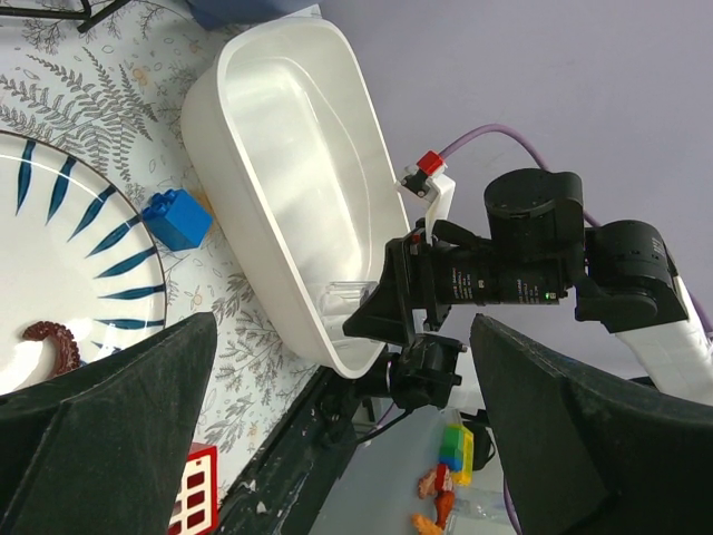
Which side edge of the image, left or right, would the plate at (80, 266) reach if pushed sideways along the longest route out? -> right
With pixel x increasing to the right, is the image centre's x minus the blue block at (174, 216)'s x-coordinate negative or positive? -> positive
